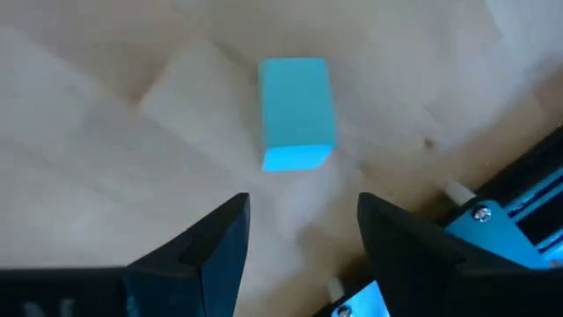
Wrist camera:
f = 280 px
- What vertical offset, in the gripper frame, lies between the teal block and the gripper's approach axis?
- Up 3.1 cm.
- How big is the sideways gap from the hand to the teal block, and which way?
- Left 0.4 cm.
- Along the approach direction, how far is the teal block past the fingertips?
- 2.3 cm.
